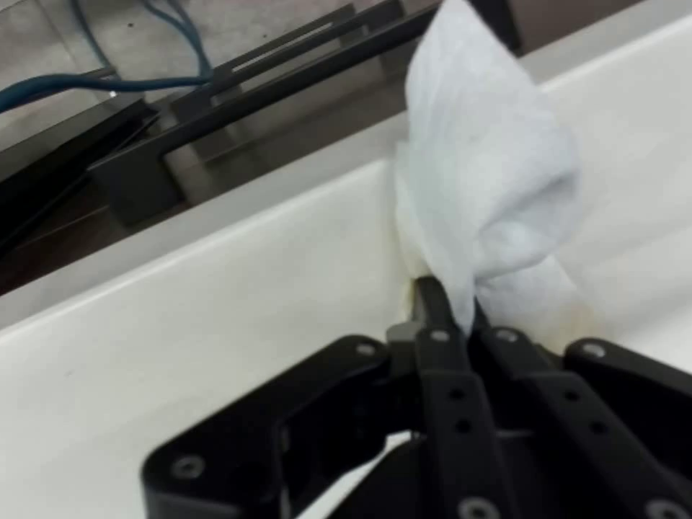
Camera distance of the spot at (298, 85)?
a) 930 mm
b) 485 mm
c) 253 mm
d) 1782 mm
c
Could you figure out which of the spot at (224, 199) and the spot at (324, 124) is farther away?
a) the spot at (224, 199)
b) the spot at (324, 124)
b
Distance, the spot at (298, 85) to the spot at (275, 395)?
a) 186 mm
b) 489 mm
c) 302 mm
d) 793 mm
a
